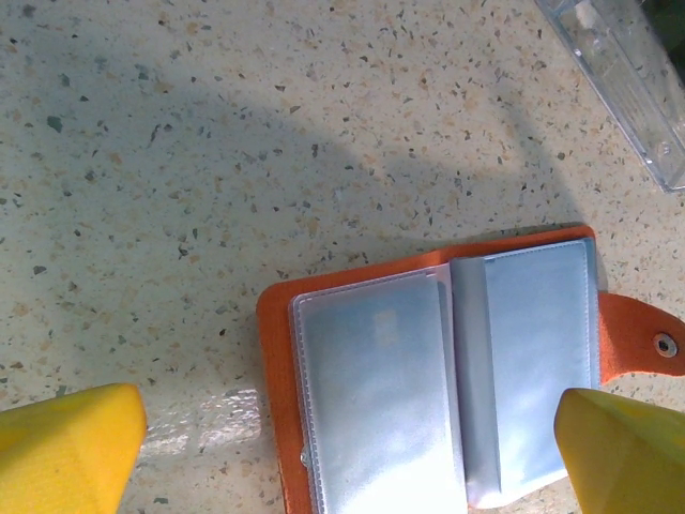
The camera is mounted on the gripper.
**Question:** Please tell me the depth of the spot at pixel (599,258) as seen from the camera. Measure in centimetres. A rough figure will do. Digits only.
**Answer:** 18

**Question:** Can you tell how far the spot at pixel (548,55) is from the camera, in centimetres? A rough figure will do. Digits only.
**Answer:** 16

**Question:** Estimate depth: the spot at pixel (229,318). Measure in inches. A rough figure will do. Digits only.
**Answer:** 5

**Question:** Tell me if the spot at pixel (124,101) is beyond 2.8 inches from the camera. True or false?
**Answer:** true

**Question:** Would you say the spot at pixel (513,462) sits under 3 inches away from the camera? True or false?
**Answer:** false

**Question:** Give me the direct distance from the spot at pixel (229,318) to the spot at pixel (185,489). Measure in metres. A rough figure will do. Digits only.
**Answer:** 0.06

